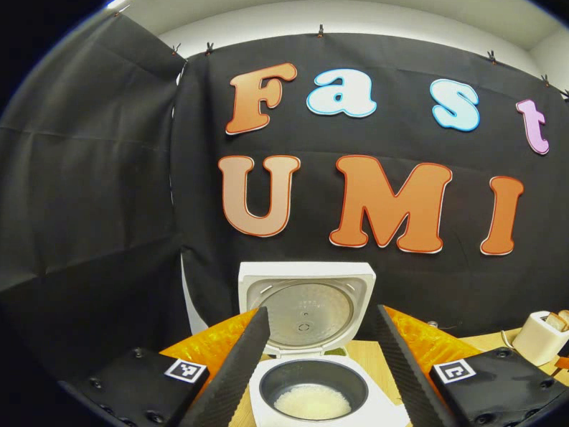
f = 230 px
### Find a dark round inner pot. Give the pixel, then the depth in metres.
(313, 387), 0.372 m

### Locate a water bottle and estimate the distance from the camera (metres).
no water bottle visible

